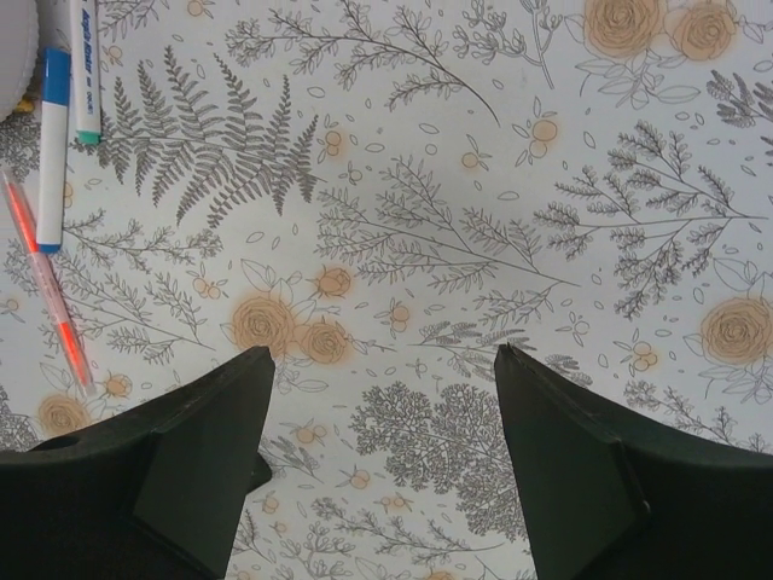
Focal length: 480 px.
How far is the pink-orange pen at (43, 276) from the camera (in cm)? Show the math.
Actual span ≈ 15.4 cm
Endpoints: (5, 170), (87, 394)
Apparent span = sqrt((87 - 5)^2 + (394 - 170)^2) = 239 px
Depth = focal length * actual span / apparent span = 480 * 15.4 / 239 = 30.9 cm
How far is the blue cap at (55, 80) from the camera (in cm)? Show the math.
Actual span ≈ 3.0 cm
Endpoints: (55, 102), (57, 49)
Apparent span = sqrt((57 - 55)^2 + (102 - 49)^2) = 53 px
Depth = focal length * actual span / apparent span = 480 * 3.0 / 53 = 27.2 cm
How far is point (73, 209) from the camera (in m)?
0.301
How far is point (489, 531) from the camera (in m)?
0.312
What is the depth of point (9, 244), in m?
0.312
